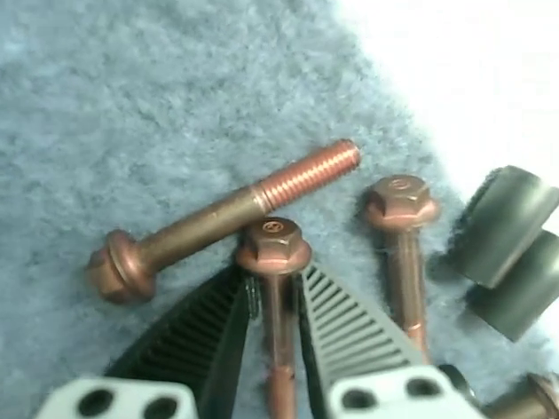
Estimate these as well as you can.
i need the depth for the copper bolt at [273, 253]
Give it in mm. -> 104 millimeters.
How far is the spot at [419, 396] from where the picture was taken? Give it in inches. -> 3.0 inches.
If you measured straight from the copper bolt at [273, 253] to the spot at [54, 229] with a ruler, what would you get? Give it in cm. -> 5.9 centimeters.
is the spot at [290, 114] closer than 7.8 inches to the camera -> Yes.
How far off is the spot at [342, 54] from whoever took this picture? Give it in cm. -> 10.3 centimeters.
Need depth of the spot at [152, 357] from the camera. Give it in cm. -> 8.7 centimeters.
